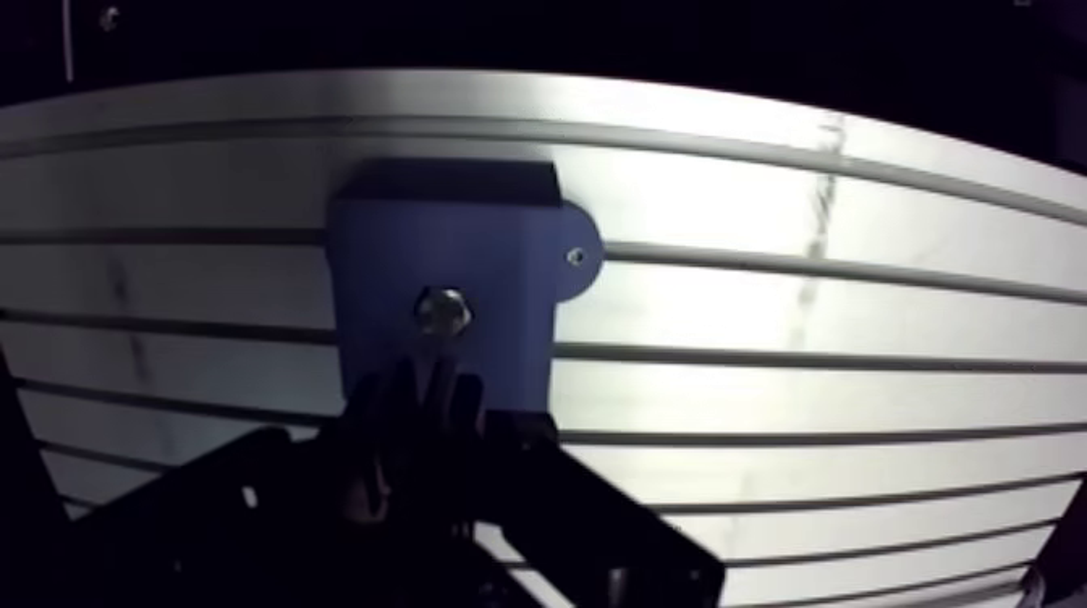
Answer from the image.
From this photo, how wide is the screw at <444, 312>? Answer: 18 millimetres.
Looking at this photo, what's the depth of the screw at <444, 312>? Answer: 199 millimetres.
